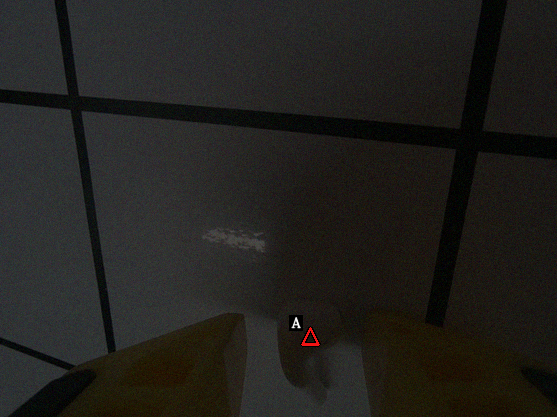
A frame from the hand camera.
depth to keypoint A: 91 mm
